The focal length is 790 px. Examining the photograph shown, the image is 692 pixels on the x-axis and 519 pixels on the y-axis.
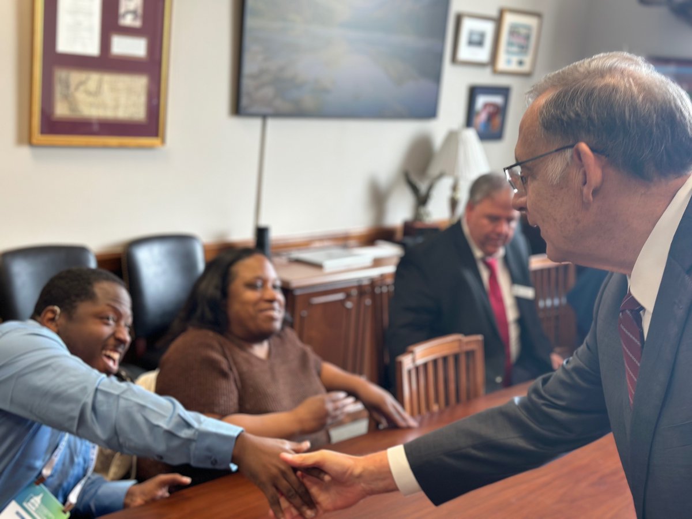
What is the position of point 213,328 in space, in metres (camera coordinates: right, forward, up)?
(-0.43, 2.57, -0.23)

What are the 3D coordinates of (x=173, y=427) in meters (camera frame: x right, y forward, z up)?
(-0.37, 1.70, -0.36)

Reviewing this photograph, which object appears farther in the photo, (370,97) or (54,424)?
(370,97)

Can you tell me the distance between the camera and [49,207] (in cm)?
375

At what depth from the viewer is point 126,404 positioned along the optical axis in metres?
1.67

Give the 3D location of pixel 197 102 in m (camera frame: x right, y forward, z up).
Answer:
(-0.79, 4.19, 0.83)

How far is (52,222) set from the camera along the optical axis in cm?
377

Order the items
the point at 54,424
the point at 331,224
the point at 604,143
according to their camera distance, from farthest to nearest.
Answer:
the point at 331,224 → the point at 54,424 → the point at 604,143

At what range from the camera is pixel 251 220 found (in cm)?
460

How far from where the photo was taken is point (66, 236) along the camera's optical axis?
3844 millimetres

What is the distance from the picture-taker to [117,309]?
2.04m

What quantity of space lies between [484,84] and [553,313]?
233cm

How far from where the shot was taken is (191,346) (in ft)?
8.00

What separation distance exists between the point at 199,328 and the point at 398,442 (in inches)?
29.6

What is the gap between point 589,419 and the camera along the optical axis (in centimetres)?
174

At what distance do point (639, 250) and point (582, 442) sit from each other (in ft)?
2.02

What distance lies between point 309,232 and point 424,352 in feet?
8.16

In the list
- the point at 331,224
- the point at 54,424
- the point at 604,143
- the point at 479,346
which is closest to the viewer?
the point at 604,143

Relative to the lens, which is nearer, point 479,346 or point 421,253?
point 479,346

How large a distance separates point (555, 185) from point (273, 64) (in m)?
3.27

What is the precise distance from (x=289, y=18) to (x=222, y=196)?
1063 millimetres

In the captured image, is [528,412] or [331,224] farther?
[331,224]

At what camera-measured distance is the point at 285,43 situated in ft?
14.5
